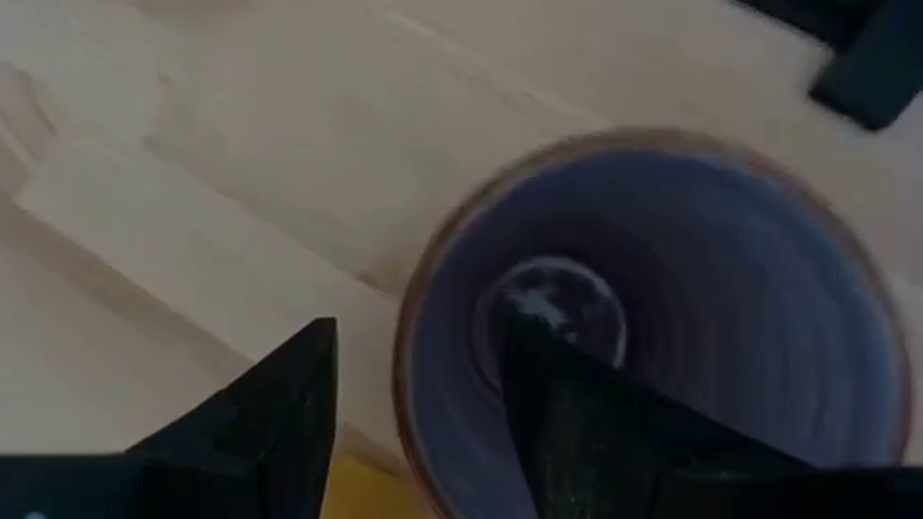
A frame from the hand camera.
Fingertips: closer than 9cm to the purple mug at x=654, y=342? yes
